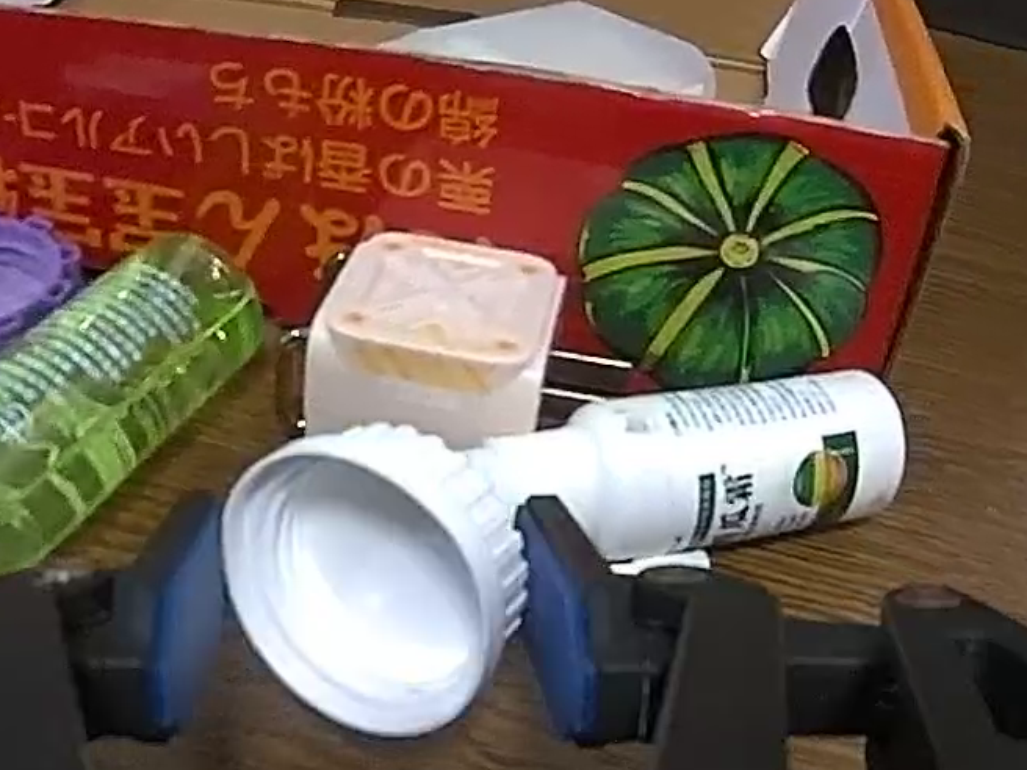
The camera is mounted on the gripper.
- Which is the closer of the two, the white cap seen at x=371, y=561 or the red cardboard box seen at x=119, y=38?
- The nearer one is the white cap.
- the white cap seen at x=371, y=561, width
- It's about 3.8 centimeters across.
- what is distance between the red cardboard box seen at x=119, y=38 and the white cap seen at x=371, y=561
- I'd say 13.8 centimeters.
